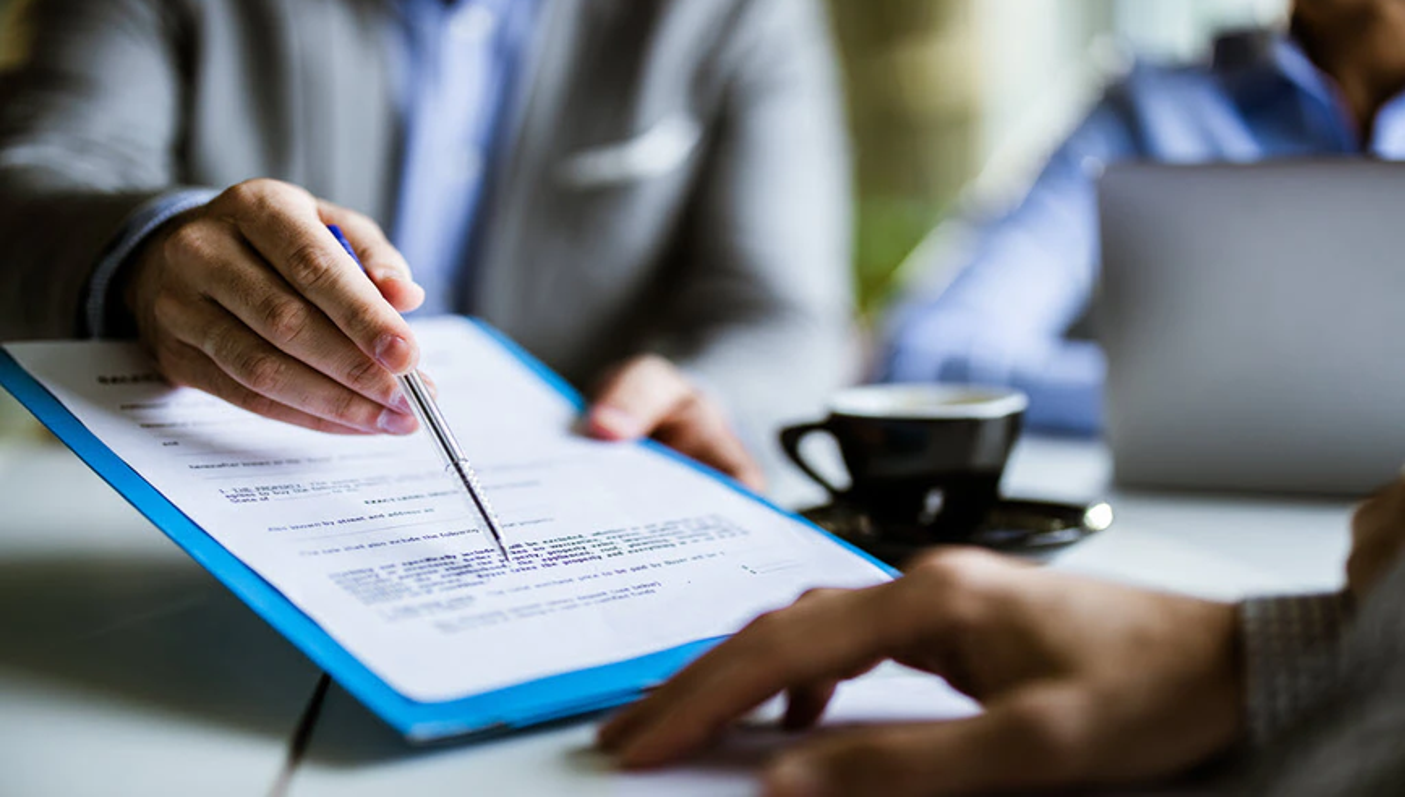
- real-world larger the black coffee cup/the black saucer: The black saucer.
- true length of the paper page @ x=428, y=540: 31.7 centimeters.
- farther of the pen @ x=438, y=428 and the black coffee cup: The black coffee cup.
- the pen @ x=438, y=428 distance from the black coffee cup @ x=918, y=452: 21.0 centimeters.
